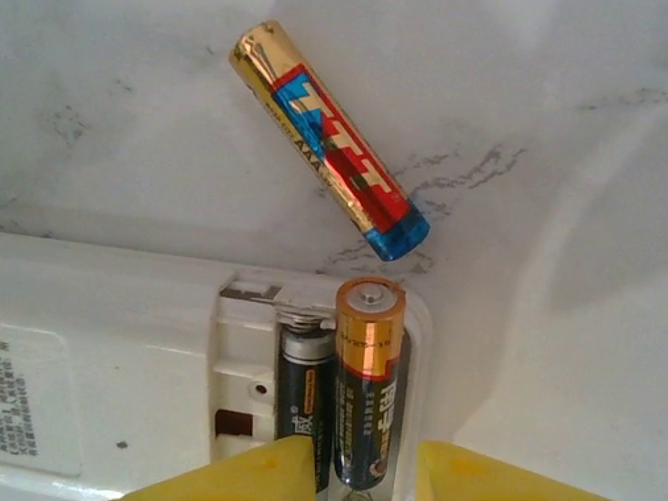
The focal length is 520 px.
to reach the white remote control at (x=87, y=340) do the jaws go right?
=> Nope
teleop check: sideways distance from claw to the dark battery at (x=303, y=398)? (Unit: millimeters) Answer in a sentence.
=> Relative to the jaws, the side-to-side position of the dark battery at (x=303, y=398) is 11mm to the left.
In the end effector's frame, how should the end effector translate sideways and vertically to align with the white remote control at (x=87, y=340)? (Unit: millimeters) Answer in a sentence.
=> The sideways and vertical offset from the gripper's axis to the white remote control at (x=87, y=340) is 48mm to the left and 22mm up.
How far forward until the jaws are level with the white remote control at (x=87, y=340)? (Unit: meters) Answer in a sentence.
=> To be level with the white remote control at (x=87, y=340), the gripper must still advance 0.005m.
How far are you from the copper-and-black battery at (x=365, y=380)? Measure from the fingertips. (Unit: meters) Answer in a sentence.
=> Right now, the copper-and-black battery at (x=365, y=380) is 0.021m from the gripper tips.
